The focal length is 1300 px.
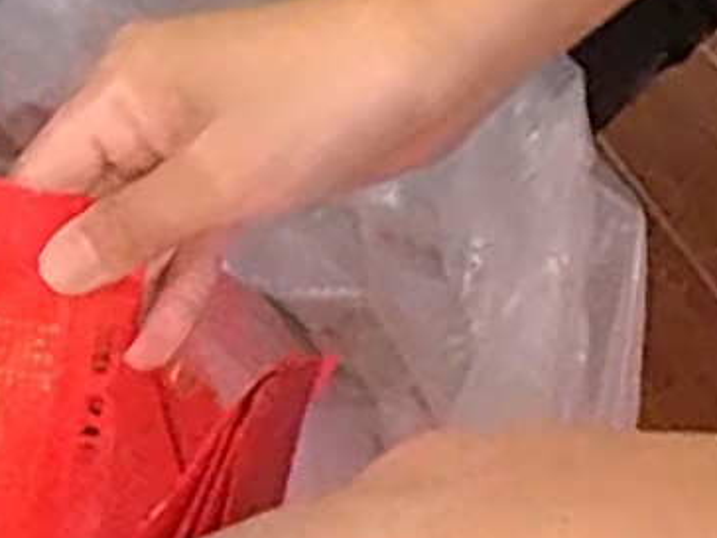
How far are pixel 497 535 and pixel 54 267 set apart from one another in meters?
0.172

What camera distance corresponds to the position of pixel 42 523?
33.9 cm

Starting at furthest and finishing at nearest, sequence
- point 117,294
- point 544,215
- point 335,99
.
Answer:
1. point 544,215
2. point 117,294
3. point 335,99

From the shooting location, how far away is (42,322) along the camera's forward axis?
1.107ft

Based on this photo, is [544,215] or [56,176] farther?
[544,215]

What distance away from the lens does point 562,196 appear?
406 mm

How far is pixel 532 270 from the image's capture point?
0.413m

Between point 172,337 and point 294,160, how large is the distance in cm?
6.9

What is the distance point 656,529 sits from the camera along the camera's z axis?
0.196 metres

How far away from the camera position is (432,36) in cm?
31.2

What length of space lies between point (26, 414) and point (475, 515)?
16.9 cm

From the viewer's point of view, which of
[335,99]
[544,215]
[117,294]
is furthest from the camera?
[544,215]

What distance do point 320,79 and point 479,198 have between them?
0.121 m

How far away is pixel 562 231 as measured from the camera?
0.408 meters

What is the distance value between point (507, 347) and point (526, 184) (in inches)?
2.06

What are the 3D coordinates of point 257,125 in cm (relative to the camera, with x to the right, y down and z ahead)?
(-2.4, -3.4, 31.3)

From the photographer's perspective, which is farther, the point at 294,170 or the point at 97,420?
the point at 97,420

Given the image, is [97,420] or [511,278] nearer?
[97,420]

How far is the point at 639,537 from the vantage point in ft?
0.641

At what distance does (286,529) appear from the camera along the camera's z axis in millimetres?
225

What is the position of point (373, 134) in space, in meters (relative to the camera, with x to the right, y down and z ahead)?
(0.003, -0.032, 0.315)

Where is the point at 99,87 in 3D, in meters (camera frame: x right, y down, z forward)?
(-0.065, -0.046, 0.326)

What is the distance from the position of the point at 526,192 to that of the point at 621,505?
0.217 metres
